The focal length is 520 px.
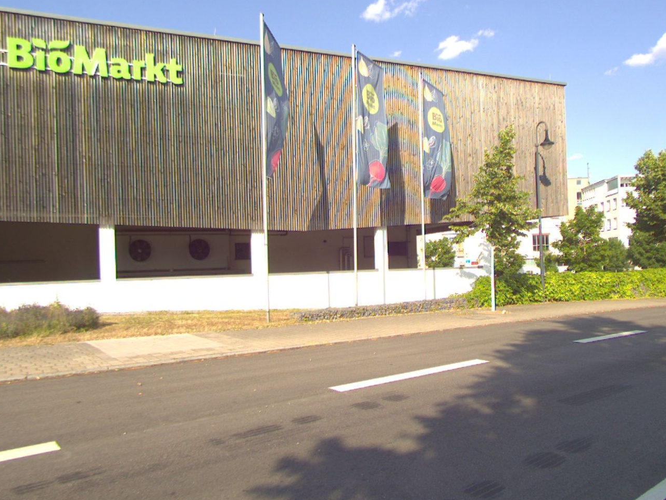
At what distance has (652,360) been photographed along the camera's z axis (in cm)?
773

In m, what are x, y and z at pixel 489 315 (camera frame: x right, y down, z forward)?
(4.47, 1.78, 14.48)

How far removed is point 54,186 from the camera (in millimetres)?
15317

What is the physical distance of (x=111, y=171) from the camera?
1586 cm

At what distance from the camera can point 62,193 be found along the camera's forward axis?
50.4 ft

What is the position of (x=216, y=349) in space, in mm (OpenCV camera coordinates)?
(-1984, 1641, 8942)

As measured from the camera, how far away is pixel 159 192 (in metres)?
16.2

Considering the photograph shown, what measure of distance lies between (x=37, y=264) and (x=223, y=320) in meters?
11.3

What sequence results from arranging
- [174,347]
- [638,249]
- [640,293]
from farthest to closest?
1. [638,249]
2. [640,293]
3. [174,347]

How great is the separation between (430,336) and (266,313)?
22.2 ft

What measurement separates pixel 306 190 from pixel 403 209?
3728mm

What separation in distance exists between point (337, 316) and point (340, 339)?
12.3 feet

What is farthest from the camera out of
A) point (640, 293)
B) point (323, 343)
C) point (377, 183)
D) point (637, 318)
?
point (640, 293)

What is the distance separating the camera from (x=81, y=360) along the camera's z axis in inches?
317

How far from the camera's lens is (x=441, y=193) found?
60.4ft

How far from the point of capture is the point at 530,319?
13.7 metres

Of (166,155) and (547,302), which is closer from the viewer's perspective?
(166,155)

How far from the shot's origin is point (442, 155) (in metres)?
18.0

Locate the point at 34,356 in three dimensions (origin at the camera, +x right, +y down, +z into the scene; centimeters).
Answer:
(-472, 162, 834)

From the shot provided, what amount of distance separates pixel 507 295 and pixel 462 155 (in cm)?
549

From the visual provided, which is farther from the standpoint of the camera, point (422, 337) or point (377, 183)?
point (377, 183)

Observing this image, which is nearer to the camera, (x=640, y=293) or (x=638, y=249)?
(x=640, y=293)

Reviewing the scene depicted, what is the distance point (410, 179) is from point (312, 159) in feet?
12.4
